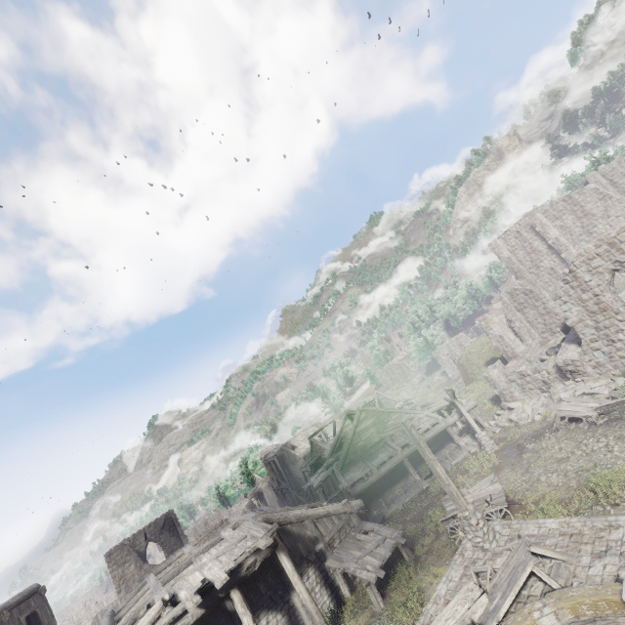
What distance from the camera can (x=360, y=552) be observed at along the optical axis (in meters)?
15.5

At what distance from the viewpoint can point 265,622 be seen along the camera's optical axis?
45.4 feet

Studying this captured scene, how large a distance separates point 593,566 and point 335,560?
457 inches

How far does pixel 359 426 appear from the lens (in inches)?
1001

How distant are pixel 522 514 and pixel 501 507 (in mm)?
1007

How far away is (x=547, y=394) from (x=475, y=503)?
1150 centimetres

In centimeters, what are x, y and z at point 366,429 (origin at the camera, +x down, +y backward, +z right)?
(947, -2536, 440)

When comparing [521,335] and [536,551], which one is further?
[521,335]

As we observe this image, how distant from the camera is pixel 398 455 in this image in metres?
22.5

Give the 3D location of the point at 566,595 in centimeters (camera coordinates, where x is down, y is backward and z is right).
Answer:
(622, -687, 559)

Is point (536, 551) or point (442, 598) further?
point (442, 598)

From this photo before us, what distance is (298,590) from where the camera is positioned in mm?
13242

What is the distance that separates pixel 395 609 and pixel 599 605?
9.43 m

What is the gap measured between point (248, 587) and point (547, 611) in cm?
1247

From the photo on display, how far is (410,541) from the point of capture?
1672 cm

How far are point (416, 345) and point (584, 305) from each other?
52.0m

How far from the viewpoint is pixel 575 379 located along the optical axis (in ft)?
66.6

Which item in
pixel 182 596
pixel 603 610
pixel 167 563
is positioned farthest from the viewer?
pixel 167 563

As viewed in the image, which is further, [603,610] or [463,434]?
[463,434]

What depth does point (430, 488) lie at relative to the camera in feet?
68.8

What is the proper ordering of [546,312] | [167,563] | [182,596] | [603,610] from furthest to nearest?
[546,312]
[167,563]
[182,596]
[603,610]

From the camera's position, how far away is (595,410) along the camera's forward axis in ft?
55.2

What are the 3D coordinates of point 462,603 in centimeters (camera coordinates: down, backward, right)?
(804, -865, 415)
